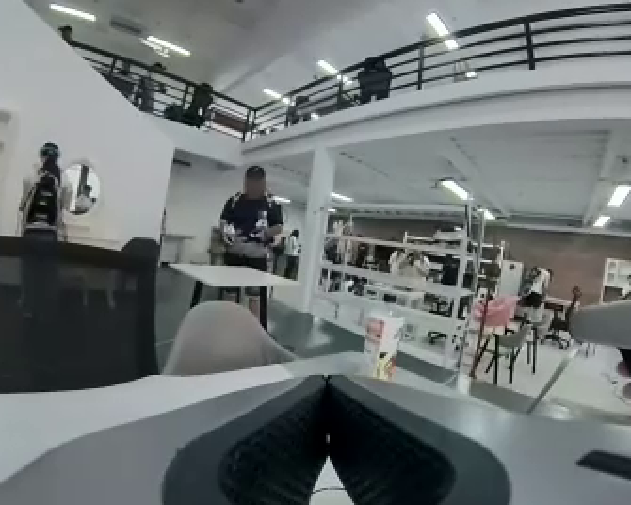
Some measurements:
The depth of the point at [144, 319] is 53 centimeters.
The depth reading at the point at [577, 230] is 411 centimeters.
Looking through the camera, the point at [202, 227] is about 531 centimeters away.
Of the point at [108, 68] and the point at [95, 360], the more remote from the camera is the point at [108, 68].
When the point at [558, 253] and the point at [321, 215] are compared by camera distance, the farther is the point at [558, 253].
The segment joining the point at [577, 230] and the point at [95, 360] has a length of 643 centimeters.
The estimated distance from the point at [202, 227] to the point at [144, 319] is 516 centimeters.
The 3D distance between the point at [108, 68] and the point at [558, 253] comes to 858 centimeters.
